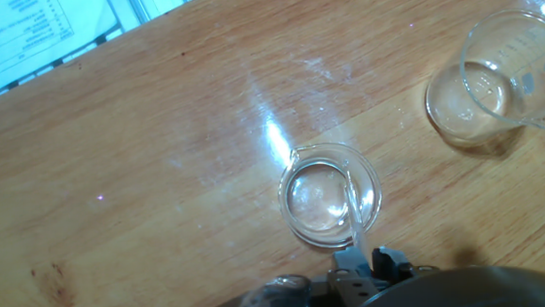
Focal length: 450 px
how far away is the dropper near (356,223) from the camera in this shot
Use centimetres.
39.2 centimetres
how far away is the spot at pixel (64,103) from the camera in this shot
Use centimetres.
42.1 centimetres
how far away is the spot at pixel (359,52) from the camera in this shot
Use centimetres.
41.2 centimetres
how far away is the spot at pixel (332,228) from the camera in this shot
Use centimetres.
39.1 centimetres
how far away is the spot at pixel (362,102) from the camera in this shot
Use centimetres.
40.7 centimetres
how far away is the spot at pixel (125,219) from the camera in this shot
Use centimetres.
40.6 centimetres
How far does the spot at pixel (206,268) lie from the point of view of this shot? Use centimetres.
39.7 centimetres
